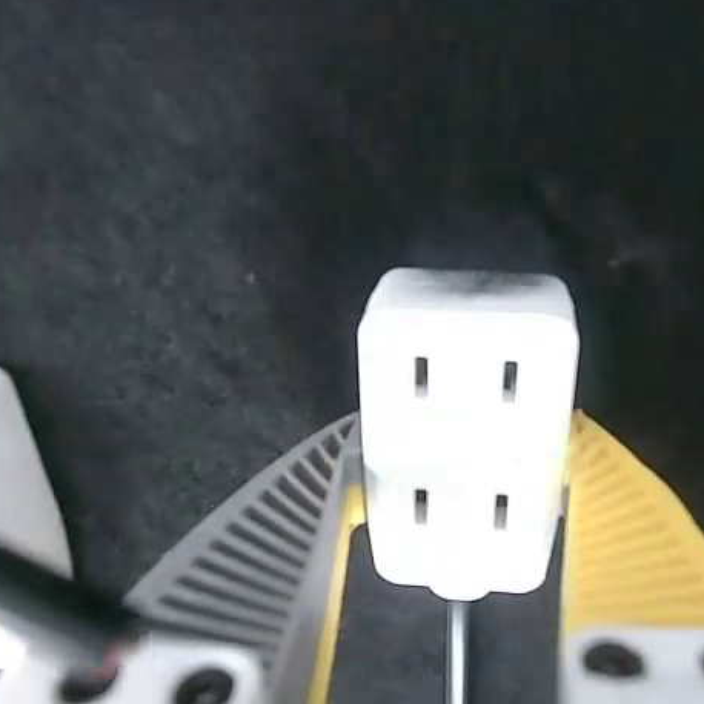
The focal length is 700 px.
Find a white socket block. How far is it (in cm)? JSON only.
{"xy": [466, 351], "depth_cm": 9.3}
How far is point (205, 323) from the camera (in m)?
0.115
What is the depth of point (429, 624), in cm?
13.4
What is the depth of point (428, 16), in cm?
9.8
